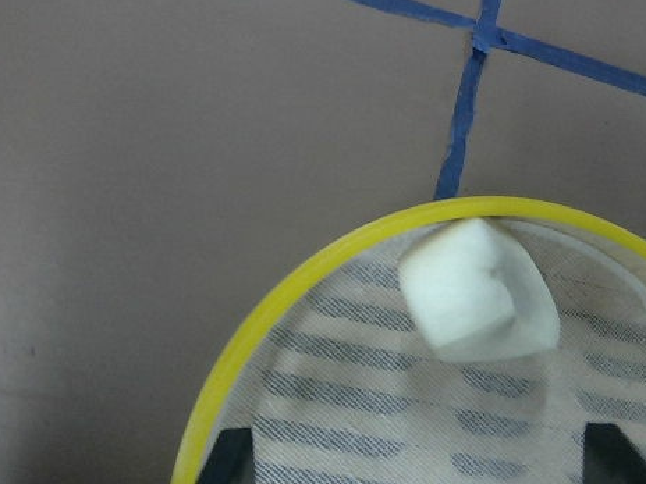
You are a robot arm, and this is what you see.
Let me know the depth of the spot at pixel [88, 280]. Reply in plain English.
The camera sees the spot at pixel [88, 280] at a depth of 26.1 cm.
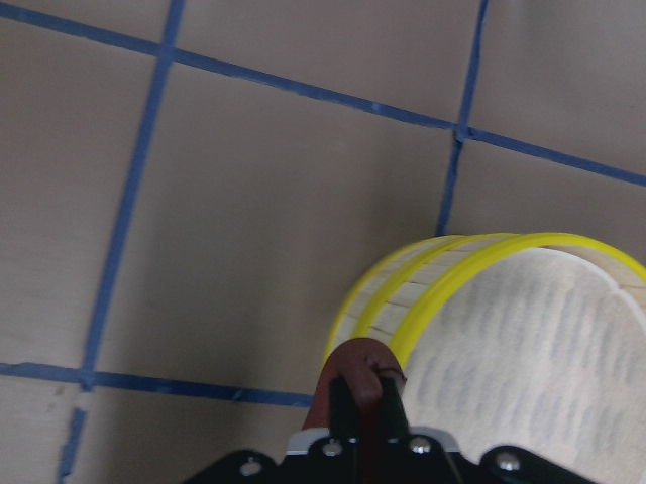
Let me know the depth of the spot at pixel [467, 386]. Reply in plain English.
The camera sees the spot at pixel [467, 386] at a depth of 29.8 cm.
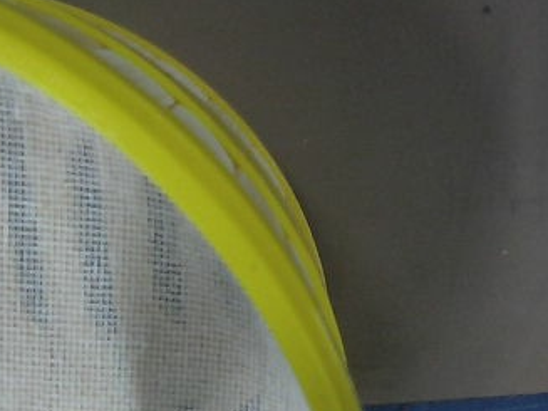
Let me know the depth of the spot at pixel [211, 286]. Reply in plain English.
The camera sees the spot at pixel [211, 286] at a depth of 15.1 cm.
